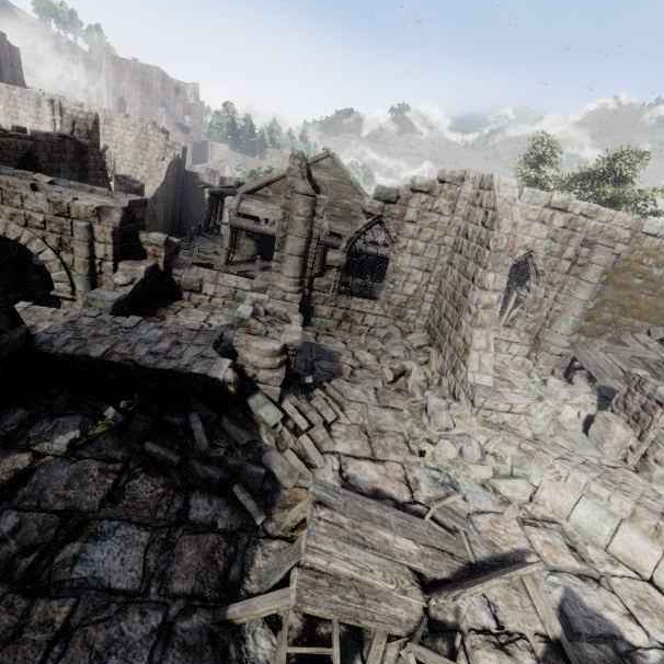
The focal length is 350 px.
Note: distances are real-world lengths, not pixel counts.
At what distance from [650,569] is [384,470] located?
444 centimetres

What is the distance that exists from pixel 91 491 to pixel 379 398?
6.25 metres

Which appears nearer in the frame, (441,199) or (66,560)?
(66,560)

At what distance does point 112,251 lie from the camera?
1027 centimetres

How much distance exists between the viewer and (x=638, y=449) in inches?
342

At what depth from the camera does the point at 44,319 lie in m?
7.28

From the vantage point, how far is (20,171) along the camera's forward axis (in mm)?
10935

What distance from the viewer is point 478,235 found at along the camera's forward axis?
976cm

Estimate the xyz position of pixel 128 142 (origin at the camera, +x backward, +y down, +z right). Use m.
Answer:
(-30.13, -16.43, -17.60)

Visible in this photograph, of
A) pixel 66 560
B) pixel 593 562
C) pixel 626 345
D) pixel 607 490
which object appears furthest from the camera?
pixel 626 345

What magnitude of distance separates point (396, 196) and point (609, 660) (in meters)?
10.7

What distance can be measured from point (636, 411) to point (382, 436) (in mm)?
6677

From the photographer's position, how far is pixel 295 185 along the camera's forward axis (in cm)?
1045

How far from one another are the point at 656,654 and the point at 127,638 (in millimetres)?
6784

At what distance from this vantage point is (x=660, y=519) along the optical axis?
592 centimetres

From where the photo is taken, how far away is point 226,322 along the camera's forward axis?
1120 cm

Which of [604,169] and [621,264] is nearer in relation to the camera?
[621,264]

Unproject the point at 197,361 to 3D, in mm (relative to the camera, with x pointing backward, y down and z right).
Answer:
(-6364, 515, -2425)

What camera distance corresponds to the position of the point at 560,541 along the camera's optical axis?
626cm

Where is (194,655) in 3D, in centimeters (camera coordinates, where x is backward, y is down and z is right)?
(-375, 339, -144)

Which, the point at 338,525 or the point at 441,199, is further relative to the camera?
the point at 441,199

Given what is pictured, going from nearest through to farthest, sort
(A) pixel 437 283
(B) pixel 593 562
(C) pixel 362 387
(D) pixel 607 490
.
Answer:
1. (B) pixel 593 562
2. (D) pixel 607 490
3. (C) pixel 362 387
4. (A) pixel 437 283

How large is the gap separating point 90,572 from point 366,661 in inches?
133
